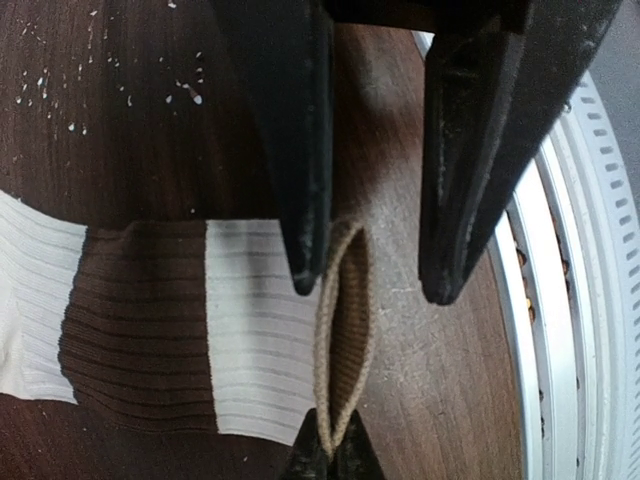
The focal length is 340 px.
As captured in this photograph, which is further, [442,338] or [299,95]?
[442,338]

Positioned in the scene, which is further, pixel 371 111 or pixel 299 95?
pixel 371 111

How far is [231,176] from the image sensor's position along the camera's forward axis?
0.12 m

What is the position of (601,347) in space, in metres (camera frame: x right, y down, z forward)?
(0.158, 0.056, 0.145)

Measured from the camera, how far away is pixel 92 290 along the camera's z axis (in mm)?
111

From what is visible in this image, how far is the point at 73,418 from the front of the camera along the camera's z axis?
0.10 m

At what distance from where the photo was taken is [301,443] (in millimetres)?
72

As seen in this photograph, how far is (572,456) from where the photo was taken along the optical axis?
0.461 ft

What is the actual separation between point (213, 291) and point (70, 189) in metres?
0.08

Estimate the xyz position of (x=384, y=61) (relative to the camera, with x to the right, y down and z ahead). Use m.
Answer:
(0.026, -0.086, 0.137)

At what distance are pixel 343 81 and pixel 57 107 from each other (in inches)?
5.25

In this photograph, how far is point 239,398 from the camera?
0.385 feet

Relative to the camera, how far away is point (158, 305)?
11.5cm

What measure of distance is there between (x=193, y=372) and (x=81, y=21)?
0.18 meters

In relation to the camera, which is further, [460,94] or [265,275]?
[265,275]

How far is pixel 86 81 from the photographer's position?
0.374 feet

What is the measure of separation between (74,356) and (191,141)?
10.1 cm

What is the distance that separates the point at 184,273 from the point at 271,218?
39mm

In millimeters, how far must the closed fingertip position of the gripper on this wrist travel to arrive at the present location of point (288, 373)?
32

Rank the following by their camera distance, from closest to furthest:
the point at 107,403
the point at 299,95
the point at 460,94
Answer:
the point at 299,95, the point at 460,94, the point at 107,403

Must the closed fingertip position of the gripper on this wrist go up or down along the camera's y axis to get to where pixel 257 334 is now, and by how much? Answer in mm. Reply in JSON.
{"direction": "up", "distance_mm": 22}

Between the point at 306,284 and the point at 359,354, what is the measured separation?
0.03 m

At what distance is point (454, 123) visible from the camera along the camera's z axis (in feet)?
0.25

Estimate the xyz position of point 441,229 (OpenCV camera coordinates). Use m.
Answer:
(0.024, -0.004, 0.070)

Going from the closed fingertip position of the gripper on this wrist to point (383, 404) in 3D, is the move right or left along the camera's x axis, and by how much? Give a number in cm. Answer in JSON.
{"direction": "right", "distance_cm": 2.1}

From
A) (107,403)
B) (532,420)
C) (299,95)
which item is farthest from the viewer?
(532,420)

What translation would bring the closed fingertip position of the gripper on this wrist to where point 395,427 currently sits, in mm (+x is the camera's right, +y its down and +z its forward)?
(27, 22, 33)
